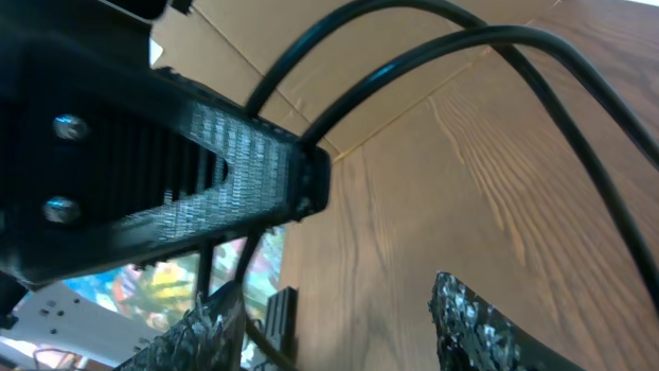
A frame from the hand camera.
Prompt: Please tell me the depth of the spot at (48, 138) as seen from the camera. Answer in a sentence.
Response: The camera is separated from the spot at (48, 138) by 0.082 m.

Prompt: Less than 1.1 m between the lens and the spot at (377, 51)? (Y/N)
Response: Y.

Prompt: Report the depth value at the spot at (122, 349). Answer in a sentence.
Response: The distance between the lens and the spot at (122, 349) is 0.402 m.

